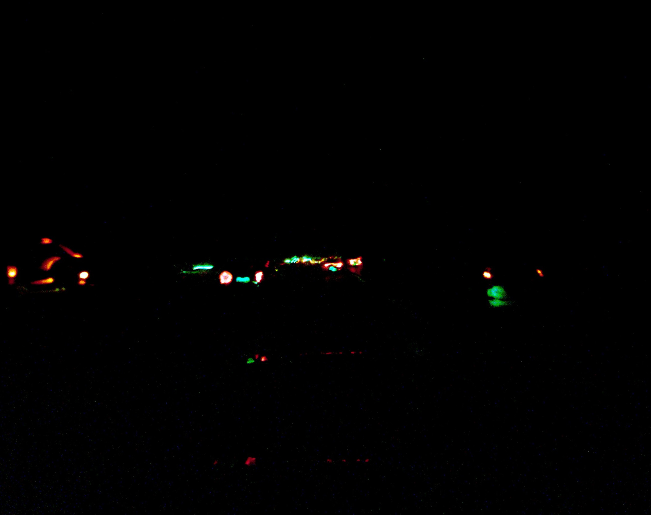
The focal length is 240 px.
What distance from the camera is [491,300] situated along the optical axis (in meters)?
5.20

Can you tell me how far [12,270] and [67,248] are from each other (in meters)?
1.28

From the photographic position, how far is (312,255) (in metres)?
61.2

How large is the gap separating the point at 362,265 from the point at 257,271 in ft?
99.8

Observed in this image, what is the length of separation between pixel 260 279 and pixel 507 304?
6.87 m

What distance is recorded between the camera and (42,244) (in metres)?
5.83

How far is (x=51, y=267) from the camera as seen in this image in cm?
591

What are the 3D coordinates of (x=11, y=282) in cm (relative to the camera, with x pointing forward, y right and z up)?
(516, -674, -54)

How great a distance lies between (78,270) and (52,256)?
65 cm

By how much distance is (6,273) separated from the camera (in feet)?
16.8

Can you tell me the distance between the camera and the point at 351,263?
38.1 metres

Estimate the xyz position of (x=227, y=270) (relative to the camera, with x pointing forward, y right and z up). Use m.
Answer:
(8.21, -3.46, -0.49)

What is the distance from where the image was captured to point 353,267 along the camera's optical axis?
125ft

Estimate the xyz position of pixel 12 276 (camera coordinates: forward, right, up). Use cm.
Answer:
(519, -677, -42)

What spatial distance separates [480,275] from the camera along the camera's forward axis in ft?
18.9

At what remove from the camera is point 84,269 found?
6689mm
